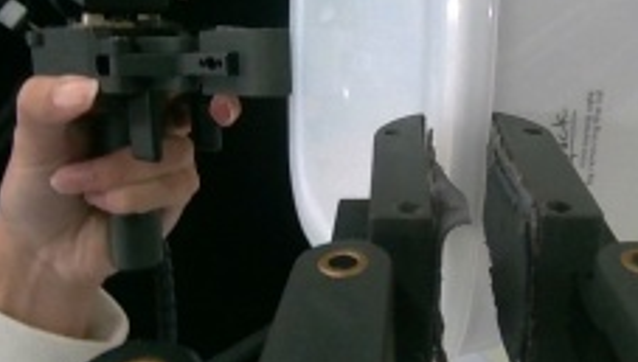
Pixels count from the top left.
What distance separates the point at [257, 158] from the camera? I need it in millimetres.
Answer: 1244
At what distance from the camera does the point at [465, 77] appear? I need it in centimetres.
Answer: 10.0
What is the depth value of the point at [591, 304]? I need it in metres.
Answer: 0.070
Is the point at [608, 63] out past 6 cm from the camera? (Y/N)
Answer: Y
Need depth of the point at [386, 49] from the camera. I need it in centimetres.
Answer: 14.5
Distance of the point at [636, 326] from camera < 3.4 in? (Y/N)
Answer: Y
